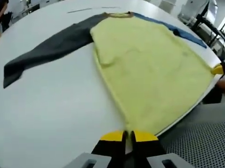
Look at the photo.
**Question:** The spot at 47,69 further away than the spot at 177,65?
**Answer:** Nope

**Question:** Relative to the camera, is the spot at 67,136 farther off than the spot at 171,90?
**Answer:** Nope

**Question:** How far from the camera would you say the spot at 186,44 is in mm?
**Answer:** 287 mm

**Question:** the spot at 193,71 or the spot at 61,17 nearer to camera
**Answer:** The spot at 193,71

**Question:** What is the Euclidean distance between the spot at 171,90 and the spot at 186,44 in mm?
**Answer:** 269 mm

